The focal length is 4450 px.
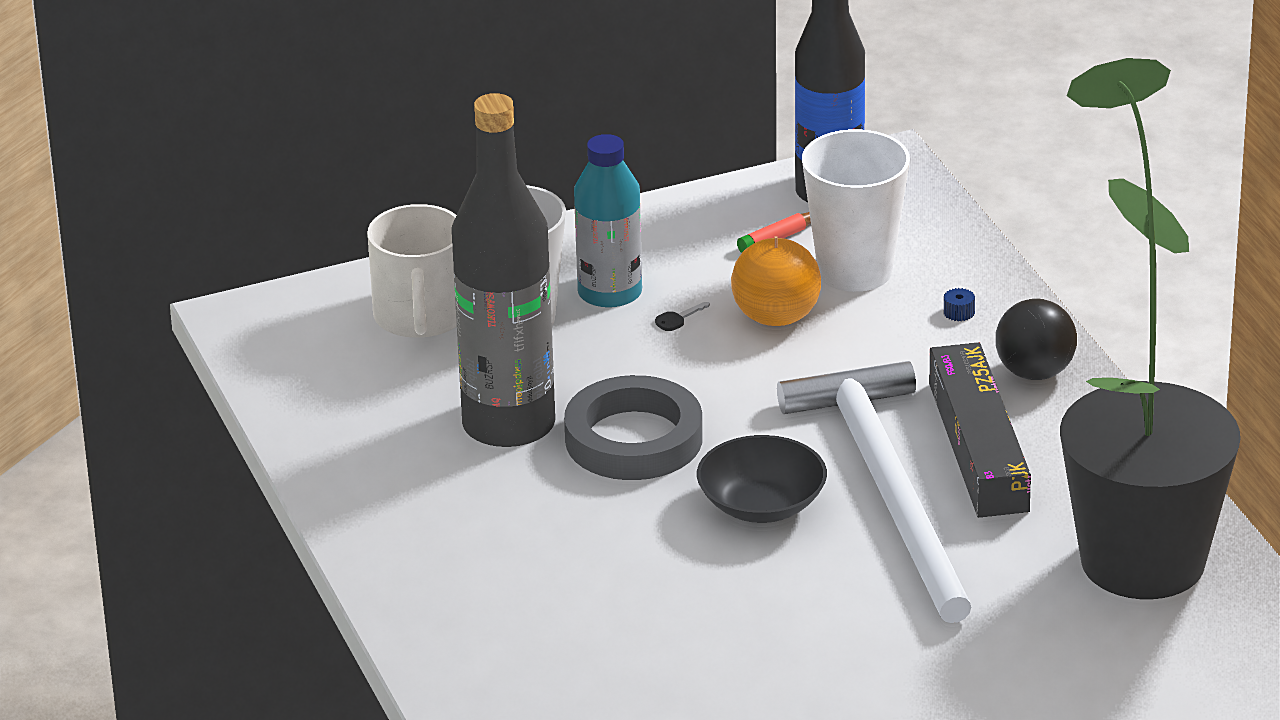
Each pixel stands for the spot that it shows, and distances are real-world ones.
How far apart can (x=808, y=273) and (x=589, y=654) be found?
467 mm

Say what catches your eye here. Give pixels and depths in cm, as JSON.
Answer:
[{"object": "bowl", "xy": [761, 477], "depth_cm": 352.8}, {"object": "bottle", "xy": [608, 226], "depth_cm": 369.0}]

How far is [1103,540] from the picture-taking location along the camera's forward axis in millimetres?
3370

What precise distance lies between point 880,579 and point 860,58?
0.56m

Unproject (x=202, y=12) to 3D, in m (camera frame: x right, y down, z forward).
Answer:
(-0.395, -0.314, 4.015)

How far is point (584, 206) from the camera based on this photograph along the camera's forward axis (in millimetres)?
3687

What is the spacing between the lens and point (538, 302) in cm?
351.3

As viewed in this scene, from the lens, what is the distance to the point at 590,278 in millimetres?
3725

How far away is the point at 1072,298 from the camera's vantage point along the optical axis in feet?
17.61

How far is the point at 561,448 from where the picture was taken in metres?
3.57

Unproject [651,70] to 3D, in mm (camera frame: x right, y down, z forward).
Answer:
(11, -276, 4237)

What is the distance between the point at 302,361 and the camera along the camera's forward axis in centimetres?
368.1

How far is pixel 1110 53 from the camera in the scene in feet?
19.13

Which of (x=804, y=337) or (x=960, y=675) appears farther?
(x=804, y=337)

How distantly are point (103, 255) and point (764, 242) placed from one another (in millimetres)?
735

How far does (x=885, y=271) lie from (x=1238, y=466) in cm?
69.6

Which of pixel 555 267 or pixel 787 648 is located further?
pixel 555 267

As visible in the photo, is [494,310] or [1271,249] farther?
[1271,249]
